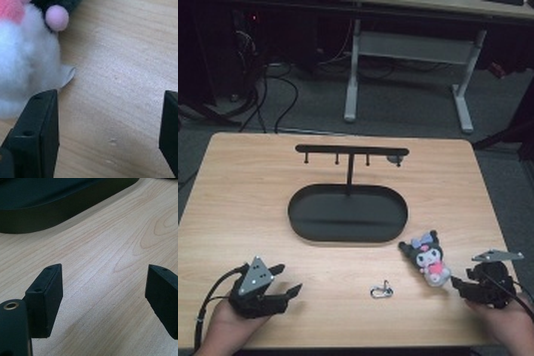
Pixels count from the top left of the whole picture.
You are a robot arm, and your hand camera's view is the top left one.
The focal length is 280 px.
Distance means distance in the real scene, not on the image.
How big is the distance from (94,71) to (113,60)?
1.1 cm

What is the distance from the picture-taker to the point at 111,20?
14.9 cm

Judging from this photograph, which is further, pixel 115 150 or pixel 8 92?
pixel 115 150

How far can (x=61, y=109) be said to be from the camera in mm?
132

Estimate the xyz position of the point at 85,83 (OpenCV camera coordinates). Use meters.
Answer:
(-0.002, -0.003, 0.137)

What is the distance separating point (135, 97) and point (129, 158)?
0.096ft

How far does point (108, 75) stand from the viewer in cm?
13.8

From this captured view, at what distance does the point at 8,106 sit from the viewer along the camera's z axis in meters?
0.104

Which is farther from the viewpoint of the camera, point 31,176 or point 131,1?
point 131,1

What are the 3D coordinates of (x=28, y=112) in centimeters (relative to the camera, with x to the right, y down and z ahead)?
(-1.8, 0.7, 8.2)

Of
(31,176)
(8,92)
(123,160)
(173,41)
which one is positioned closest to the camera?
(31,176)

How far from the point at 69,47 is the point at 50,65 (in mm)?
44

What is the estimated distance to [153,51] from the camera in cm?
14.2

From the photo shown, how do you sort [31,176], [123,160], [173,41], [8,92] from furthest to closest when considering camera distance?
[173,41] > [123,160] > [8,92] > [31,176]

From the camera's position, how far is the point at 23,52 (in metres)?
0.086

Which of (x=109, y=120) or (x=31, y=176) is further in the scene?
(x=109, y=120)

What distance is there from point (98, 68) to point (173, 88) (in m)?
0.038

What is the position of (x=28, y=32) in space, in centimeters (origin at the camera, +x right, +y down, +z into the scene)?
(-2.1, -1.9, 9.5)

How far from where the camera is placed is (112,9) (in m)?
0.151

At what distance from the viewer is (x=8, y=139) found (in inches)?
2.81

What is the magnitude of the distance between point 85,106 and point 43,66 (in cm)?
3.8

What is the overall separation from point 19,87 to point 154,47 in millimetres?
80

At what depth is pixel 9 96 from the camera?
96mm
